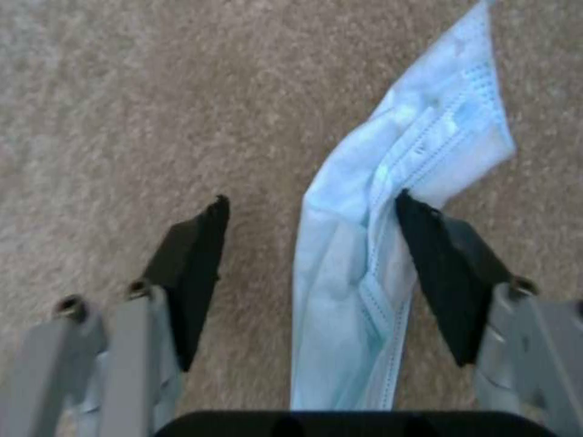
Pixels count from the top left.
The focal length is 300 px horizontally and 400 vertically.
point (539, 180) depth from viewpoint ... 12.9 cm
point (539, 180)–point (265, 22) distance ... 13.6 cm
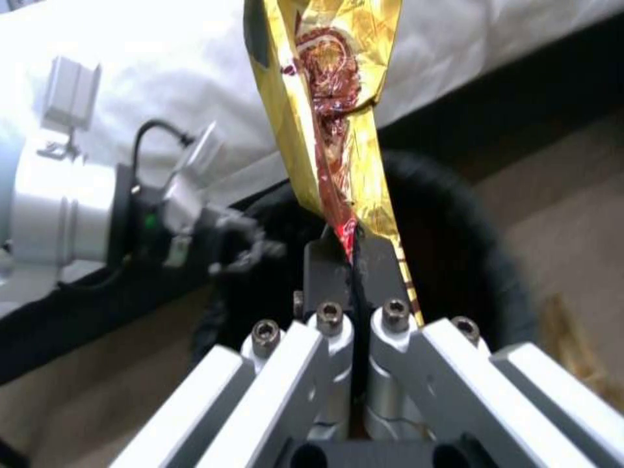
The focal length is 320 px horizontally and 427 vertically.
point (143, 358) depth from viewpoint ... 74.6 cm
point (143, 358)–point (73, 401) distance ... 15.9 cm
